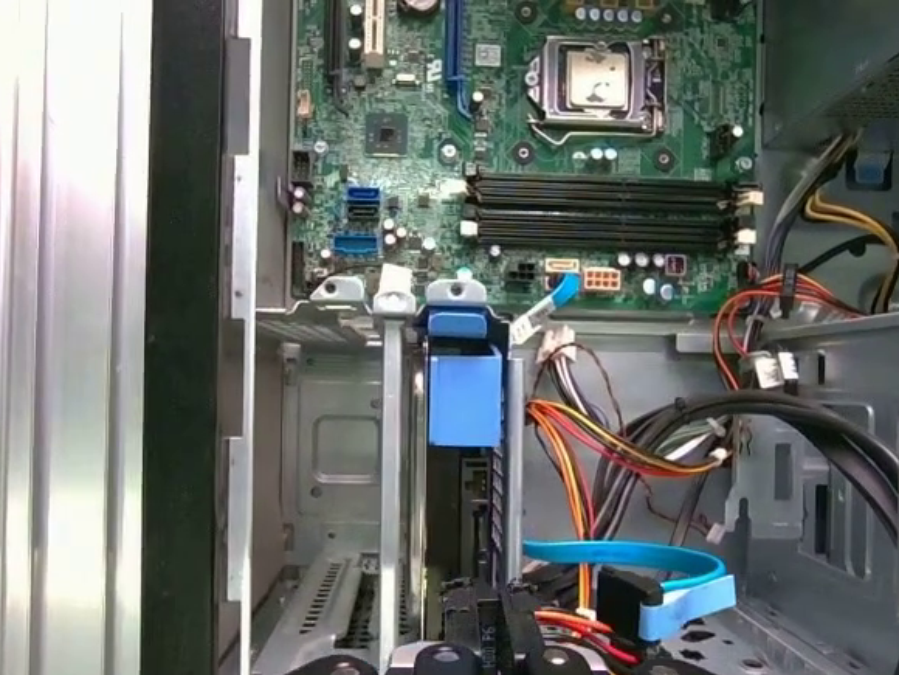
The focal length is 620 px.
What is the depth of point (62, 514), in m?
0.332
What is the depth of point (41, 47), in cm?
33.1
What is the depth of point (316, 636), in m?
0.221
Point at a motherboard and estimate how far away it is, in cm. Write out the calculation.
Position in the image: (506, 143)
Opposite edges: (292, 156), (754, 156)
Apparent span = 754 − 292 = 462 px
True span ≈ 24.7 cm
Distance = focal length × true span / apparent span = 620 × 24.7 / 462 = 33.1 cm
